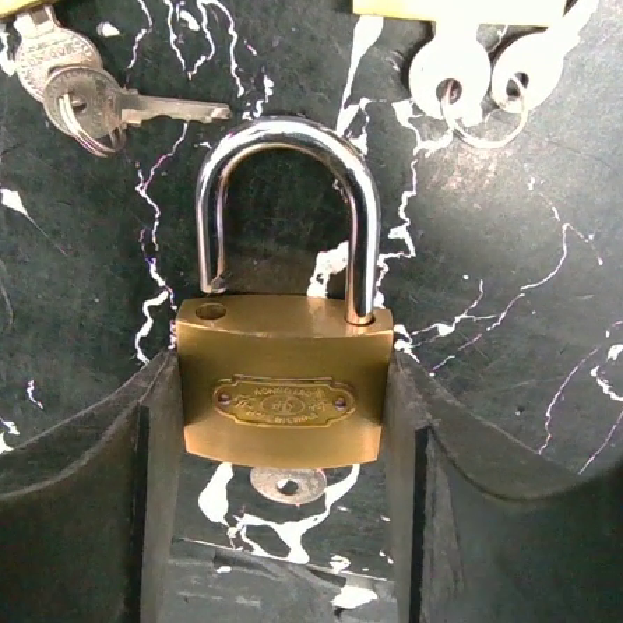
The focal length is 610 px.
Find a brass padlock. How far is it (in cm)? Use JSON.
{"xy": [282, 354], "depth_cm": 12.9}
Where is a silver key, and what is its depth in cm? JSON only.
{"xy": [53, 46], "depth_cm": 10.6}
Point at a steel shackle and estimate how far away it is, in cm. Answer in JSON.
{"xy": [271, 133], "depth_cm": 11.8}
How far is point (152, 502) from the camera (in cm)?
9.7
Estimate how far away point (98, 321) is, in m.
0.14
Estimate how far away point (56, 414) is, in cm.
15.9
